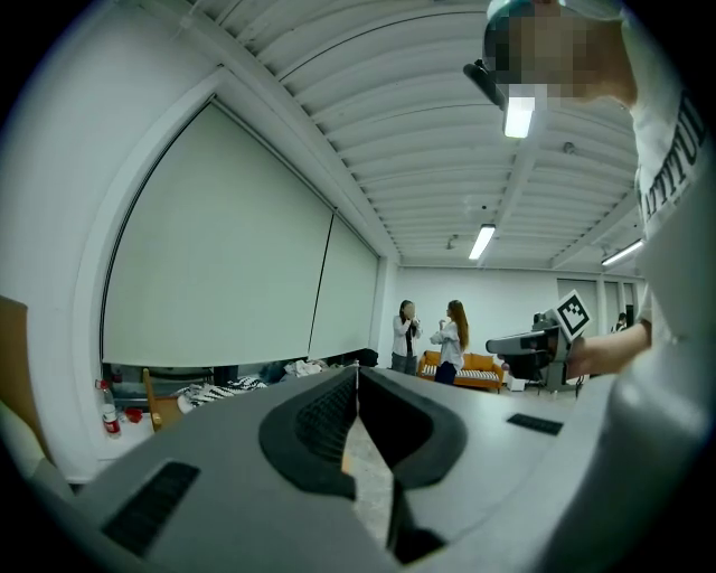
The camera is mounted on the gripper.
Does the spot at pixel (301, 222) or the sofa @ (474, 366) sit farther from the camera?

the sofa @ (474, 366)

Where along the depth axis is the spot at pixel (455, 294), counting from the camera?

~3.80 m

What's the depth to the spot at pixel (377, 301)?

~3.48 m

